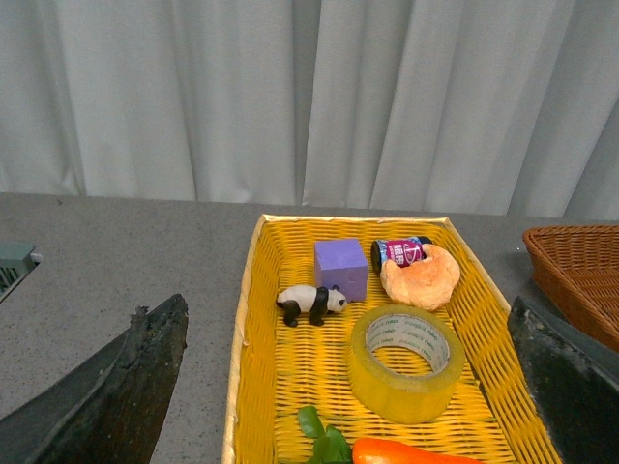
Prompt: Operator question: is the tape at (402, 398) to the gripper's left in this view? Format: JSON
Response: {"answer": false}

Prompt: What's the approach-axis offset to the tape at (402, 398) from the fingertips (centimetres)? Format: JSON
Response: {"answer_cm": 14.5}

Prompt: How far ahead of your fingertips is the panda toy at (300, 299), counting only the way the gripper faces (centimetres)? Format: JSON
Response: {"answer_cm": 26.8}

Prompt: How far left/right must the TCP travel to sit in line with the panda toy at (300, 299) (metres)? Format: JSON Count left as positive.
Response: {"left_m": 0.020}

